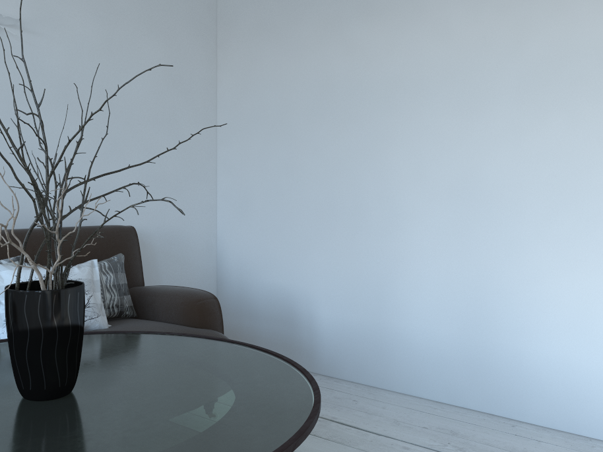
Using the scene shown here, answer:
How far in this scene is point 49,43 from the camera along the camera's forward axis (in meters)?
2.74

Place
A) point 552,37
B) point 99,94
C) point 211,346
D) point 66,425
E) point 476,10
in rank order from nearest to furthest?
point 66,425, point 211,346, point 552,37, point 476,10, point 99,94

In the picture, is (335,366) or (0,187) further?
(335,366)

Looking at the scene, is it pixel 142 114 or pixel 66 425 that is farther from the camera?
pixel 142 114

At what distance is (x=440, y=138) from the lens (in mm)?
2762

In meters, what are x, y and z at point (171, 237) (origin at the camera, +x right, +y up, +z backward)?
(-0.75, -0.07, -3.38)

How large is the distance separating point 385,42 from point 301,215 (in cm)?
101

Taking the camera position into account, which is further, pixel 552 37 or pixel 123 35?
pixel 123 35

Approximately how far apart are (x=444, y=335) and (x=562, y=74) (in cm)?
127

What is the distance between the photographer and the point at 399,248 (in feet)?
9.56

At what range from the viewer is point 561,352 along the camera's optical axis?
8.12ft

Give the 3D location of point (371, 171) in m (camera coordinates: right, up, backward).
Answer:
(0.36, 0.28, -2.99)

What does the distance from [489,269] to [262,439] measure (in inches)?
69.0

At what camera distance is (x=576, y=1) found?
2.39 meters

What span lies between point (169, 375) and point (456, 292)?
5.21 ft

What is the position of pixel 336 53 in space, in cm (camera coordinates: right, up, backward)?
(19, 91, -309)

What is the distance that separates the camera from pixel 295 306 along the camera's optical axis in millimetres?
3318

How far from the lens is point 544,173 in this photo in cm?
249

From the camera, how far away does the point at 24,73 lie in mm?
2654

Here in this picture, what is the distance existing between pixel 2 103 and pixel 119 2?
33.8 inches

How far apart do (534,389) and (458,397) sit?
0.36m

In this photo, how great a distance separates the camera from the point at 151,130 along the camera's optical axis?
323cm

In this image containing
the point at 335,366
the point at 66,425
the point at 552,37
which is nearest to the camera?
the point at 66,425
